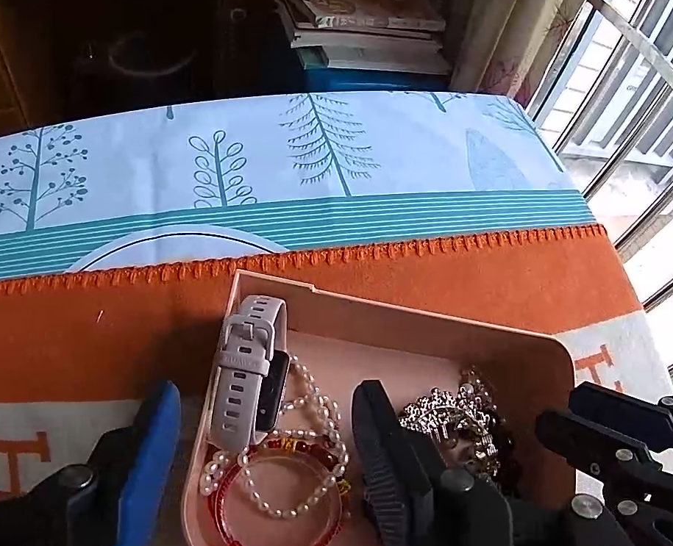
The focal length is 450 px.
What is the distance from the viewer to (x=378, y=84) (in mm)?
689

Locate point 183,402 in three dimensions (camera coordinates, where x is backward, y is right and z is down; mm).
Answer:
(-207, -74, 64)

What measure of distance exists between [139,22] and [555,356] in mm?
1207

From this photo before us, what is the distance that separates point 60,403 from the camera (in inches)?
7.51

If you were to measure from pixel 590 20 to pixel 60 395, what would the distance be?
0.98m

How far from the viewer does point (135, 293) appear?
23.0 centimetres

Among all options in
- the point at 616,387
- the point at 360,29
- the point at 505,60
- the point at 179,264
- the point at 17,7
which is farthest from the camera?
the point at 17,7

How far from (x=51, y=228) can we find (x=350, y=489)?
23.1 cm

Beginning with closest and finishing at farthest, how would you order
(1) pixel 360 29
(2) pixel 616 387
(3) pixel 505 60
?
(2) pixel 616 387
(3) pixel 505 60
(1) pixel 360 29

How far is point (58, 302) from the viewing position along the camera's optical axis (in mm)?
216

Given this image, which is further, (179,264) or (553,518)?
(179,264)

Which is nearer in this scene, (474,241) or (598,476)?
(598,476)

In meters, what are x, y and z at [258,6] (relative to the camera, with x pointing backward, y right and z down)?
(-0.813, -0.141, -0.554)

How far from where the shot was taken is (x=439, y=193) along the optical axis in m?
0.31

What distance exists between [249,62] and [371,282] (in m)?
0.85

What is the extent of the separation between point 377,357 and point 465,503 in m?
0.16

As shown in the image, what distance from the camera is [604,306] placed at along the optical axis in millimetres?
294

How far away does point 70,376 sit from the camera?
199 mm

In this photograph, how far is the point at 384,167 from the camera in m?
0.32

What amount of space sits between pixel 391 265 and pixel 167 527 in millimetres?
191

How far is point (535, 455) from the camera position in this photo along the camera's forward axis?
0.21 meters

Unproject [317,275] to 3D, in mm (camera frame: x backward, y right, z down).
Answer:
(-258, -11, 1)

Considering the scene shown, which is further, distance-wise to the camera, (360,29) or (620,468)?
(360,29)
